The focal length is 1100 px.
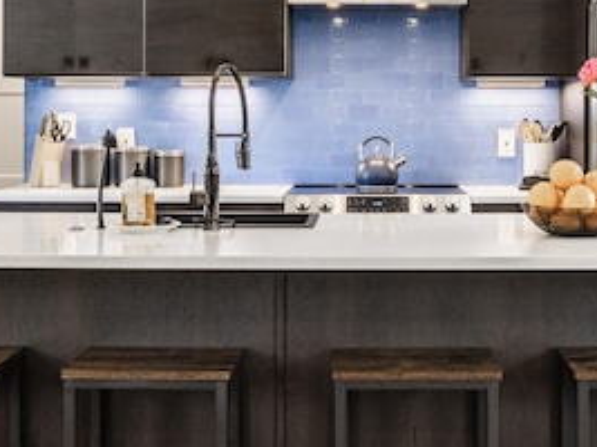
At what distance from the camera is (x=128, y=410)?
2956mm

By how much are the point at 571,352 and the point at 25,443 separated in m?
1.43

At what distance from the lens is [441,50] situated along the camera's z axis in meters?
5.50

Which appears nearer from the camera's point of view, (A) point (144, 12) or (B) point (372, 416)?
(B) point (372, 416)

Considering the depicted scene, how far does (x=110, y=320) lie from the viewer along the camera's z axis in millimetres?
2940

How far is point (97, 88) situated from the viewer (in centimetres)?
564

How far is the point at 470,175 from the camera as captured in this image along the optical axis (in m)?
5.53

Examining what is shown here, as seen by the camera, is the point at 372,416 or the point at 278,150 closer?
the point at 372,416

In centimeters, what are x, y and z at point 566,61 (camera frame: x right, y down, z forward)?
(127, -77, 512)

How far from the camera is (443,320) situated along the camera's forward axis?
286 centimetres

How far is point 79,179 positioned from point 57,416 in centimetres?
259

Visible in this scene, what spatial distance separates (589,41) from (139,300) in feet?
9.12

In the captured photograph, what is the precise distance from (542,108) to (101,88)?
2.23 metres

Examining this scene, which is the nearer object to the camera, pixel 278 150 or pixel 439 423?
pixel 439 423

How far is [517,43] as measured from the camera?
16.9 feet

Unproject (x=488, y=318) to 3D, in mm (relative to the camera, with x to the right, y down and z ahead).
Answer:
(495, 247, 2857)

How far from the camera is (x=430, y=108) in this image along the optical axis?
18.1 feet

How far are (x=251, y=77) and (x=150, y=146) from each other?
0.65 meters

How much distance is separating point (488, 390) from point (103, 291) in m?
1.03

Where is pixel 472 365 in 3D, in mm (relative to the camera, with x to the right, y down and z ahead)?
(417, 338, 2630)

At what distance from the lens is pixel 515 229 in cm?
323
